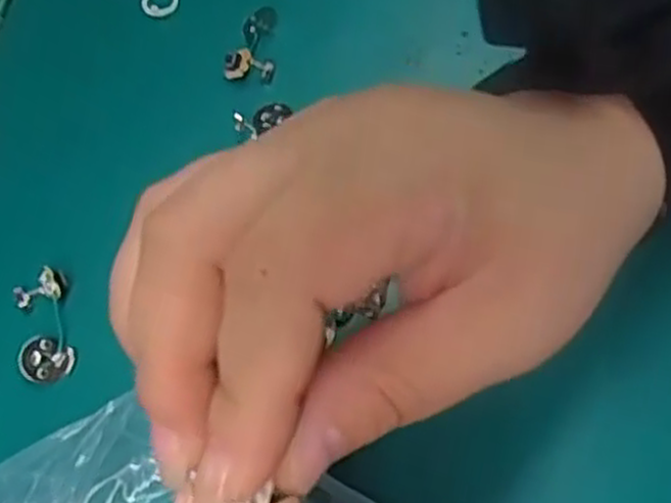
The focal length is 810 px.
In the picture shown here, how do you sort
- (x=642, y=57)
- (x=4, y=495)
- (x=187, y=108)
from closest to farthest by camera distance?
(x=642, y=57), (x=4, y=495), (x=187, y=108)

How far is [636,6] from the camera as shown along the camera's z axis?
0.178m

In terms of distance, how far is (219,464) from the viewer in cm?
14.2

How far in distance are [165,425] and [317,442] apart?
29mm

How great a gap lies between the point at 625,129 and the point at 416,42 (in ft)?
0.472

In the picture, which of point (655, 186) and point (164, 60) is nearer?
point (655, 186)

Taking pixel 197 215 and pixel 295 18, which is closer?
pixel 197 215

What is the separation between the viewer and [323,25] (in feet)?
1.070

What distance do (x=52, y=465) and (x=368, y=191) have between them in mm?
128

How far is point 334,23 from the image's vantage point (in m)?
0.326

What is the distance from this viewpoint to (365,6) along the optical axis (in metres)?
0.329

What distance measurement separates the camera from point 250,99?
1.013ft

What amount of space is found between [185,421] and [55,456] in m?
0.082

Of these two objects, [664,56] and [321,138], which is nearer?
[321,138]

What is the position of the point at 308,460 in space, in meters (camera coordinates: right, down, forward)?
(-0.005, 0.039, 0.152)

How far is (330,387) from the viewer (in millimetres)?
155

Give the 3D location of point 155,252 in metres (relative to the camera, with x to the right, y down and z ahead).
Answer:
(-0.033, 0.000, 0.151)

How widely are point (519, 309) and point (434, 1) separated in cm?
19.8

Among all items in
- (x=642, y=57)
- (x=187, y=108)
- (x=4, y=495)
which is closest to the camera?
(x=642, y=57)

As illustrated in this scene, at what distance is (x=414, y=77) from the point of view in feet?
1.021

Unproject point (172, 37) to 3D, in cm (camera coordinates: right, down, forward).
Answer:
(-6.5, -8.5, 32.6)

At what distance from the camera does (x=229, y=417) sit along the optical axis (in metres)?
0.143

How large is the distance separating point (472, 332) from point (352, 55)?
0.182 metres
